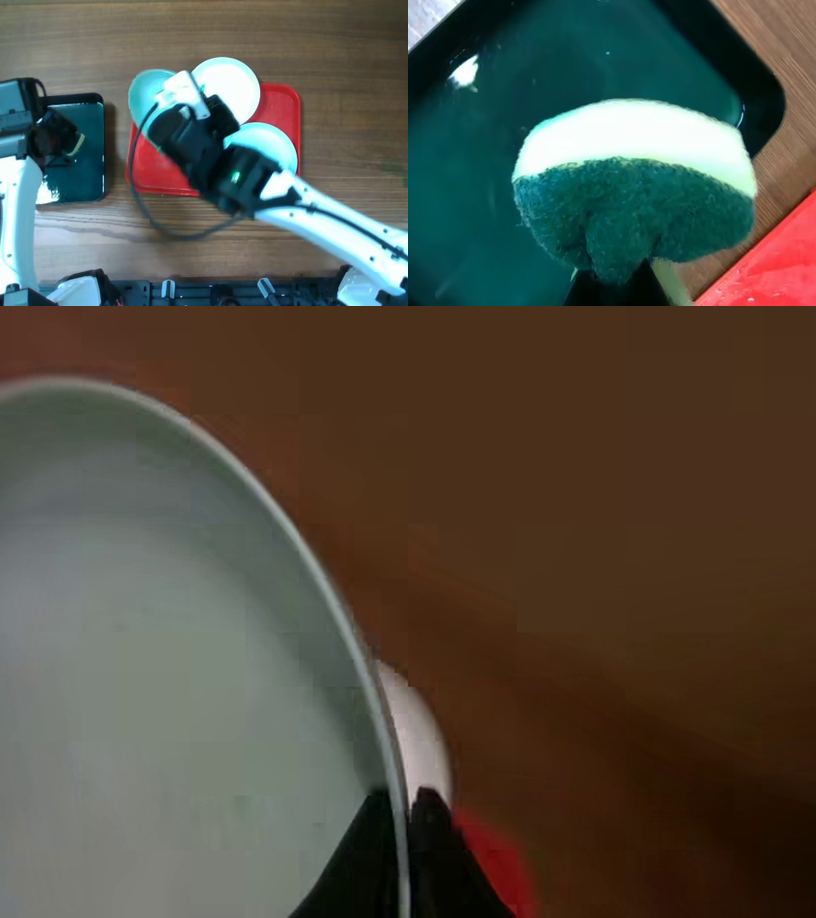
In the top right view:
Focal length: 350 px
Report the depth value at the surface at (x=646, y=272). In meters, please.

approx. 0.081m

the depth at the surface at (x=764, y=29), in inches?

approx. 10.6in

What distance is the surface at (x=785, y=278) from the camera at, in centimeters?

approx. 27.7cm

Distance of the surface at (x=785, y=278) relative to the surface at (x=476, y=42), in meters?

approx. 0.285m

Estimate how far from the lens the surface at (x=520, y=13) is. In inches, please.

approx. 9.0in

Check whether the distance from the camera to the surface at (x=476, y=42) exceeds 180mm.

yes

